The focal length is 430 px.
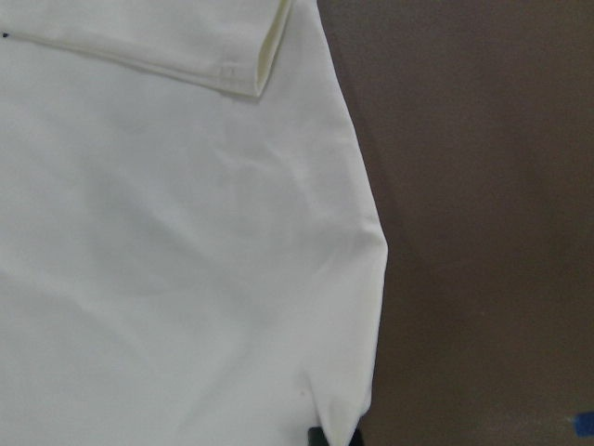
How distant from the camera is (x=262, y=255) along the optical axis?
20.0 centimetres

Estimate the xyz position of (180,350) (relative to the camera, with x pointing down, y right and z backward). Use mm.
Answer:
(60, -55, -201)

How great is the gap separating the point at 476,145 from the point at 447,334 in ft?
0.282

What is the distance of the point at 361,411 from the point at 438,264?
0.075m

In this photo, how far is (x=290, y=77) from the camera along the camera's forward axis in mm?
203

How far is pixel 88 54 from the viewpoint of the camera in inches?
8.45

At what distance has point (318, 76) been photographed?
0.660ft

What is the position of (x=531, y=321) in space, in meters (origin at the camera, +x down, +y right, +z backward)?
(0.044, 0.103, -0.189)

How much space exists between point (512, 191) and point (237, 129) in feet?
0.425

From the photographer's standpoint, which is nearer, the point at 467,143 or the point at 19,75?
the point at 467,143

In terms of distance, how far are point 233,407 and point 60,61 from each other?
0.615 feet

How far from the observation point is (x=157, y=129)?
8.27 inches

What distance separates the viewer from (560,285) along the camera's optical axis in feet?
0.617

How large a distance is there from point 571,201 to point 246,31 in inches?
6.60

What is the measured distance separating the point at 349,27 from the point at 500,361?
16.8 centimetres

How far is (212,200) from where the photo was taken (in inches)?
8.05

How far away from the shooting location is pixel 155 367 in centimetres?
20.2

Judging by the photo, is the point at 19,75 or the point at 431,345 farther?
the point at 19,75

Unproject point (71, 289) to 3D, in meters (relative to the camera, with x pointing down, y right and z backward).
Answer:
(0.033, -0.110, -0.208)

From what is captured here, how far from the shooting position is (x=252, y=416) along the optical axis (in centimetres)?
17.7

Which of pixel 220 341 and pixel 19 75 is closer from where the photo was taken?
pixel 220 341
